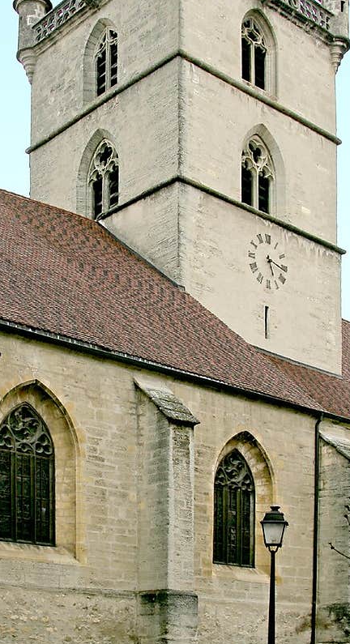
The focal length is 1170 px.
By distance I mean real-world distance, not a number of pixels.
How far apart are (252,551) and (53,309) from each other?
7.04 m

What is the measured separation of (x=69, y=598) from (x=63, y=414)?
320cm

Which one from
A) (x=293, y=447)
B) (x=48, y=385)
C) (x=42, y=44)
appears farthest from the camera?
(x=42, y=44)

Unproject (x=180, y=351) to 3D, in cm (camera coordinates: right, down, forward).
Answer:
(10, 61, 2417)

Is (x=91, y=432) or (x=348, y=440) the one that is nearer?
(x=91, y=432)

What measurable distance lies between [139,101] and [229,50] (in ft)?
9.35

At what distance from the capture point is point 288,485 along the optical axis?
25.5m

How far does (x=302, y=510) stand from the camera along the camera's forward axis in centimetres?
2589

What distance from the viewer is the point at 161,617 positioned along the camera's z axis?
20969 millimetres

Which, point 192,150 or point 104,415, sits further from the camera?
point 192,150

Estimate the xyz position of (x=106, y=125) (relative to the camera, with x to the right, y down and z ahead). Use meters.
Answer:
(-1.81, -5.21, 30.91)

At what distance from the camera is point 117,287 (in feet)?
83.2

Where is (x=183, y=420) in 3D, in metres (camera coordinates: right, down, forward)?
(0.15, 1.81, 21.82)

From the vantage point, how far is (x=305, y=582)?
25753mm

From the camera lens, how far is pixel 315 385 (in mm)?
29421

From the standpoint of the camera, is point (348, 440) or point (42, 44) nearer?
point (348, 440)

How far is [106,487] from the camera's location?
845 inches

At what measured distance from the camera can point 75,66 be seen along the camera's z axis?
32.7 metres

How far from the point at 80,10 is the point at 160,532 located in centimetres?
1686

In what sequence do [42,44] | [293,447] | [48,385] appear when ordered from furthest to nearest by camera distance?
[42,44] > [293,447] > [48,385]

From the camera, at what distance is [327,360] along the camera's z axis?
31667 millimetres

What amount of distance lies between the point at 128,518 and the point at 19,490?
256cm

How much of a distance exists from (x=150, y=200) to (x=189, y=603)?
1102cm
